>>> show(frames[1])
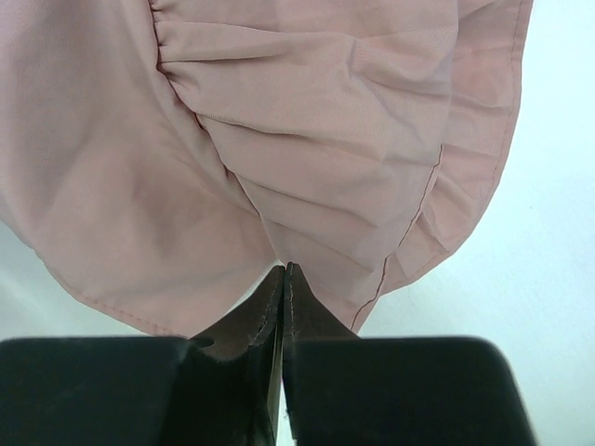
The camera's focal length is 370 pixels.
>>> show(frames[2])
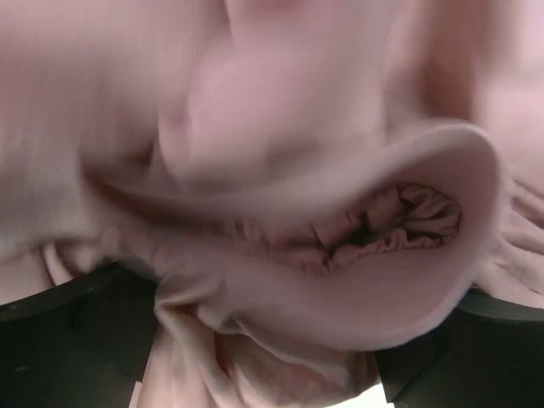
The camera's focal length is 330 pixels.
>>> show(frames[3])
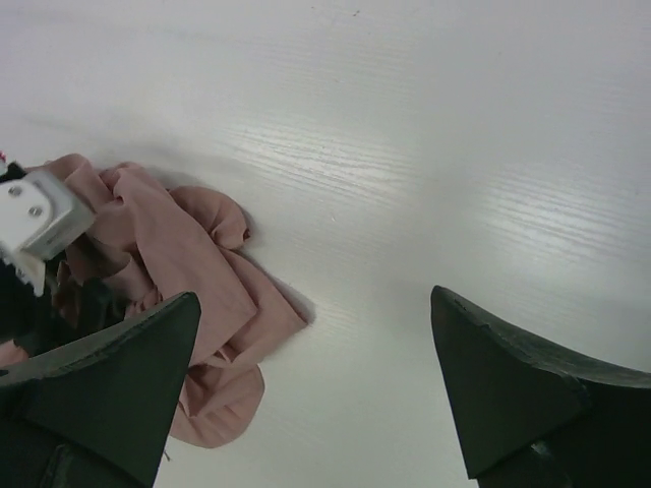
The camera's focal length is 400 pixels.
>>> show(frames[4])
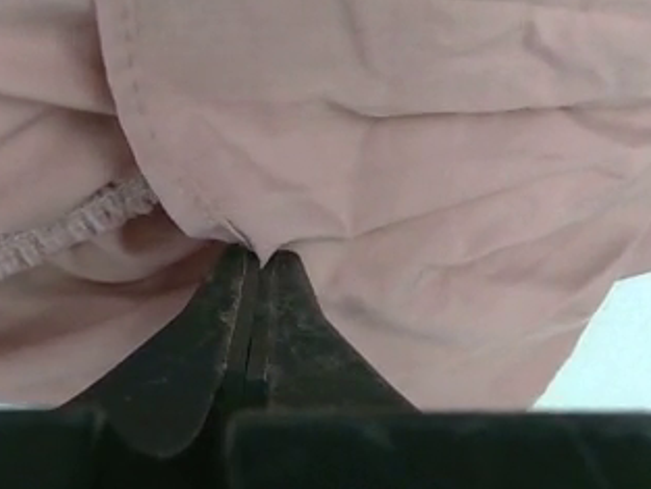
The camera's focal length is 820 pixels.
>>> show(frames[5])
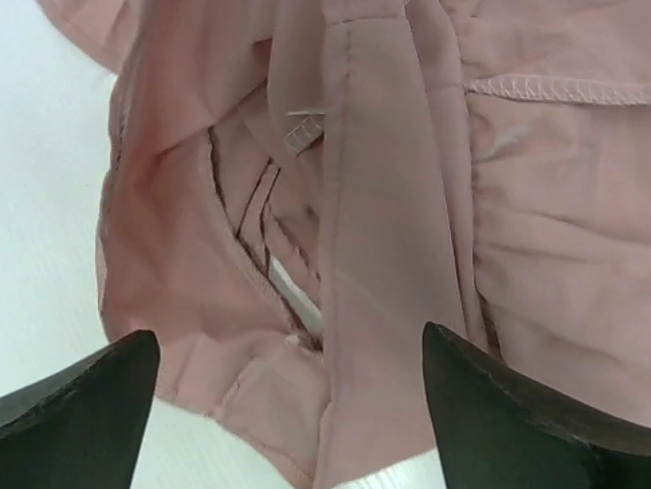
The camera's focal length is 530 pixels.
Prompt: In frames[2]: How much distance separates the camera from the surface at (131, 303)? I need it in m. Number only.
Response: 0.109

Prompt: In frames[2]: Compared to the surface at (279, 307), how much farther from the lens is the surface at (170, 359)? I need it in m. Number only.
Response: 0.021

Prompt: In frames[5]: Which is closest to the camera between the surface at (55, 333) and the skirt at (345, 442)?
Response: skirt at (345, 442)

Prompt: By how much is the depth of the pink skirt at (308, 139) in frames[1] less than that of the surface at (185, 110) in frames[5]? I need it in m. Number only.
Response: 0.085

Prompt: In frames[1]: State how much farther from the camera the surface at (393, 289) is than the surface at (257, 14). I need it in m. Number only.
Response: 0.083

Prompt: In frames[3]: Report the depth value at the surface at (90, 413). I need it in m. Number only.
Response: 0.081

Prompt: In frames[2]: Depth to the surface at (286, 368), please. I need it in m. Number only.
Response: 0.105

